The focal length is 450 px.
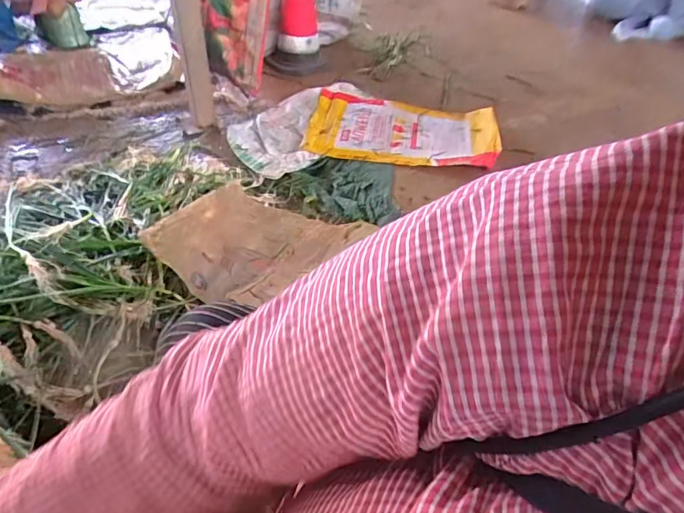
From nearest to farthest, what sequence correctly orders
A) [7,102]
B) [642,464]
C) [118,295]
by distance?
[642,464] → [118,295] → [7,102]

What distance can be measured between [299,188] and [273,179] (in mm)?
104

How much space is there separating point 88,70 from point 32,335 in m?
1.453

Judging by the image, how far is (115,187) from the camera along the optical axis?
1.186m

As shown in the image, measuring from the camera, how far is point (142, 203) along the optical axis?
3.597ft

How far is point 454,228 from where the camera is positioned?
0.625 ft

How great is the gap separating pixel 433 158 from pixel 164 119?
40.18 inches

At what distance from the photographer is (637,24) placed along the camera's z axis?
216.1 centimetres

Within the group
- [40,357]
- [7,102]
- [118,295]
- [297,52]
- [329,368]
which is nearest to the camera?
[329,368]

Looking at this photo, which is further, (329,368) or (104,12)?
(104,12)

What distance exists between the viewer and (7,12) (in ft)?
6.047

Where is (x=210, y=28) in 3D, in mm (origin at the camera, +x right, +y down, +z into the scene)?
(-398, -690, 1356)

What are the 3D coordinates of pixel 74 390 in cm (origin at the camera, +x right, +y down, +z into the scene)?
(-48.3, 24.2, 80.8)

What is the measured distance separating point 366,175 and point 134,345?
0.897 m

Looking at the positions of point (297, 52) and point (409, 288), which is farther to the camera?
point (297, 52)

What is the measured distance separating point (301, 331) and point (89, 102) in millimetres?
1837

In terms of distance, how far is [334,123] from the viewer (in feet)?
5.379

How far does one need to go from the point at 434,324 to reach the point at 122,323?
0.846 metres

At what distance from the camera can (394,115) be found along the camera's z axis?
5.476 feet

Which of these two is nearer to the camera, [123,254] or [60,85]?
[123,254]

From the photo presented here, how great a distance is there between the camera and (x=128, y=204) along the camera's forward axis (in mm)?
1067

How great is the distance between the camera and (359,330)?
20.3 centimetres

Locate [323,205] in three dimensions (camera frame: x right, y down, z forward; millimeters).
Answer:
(-60, -163, 1418)
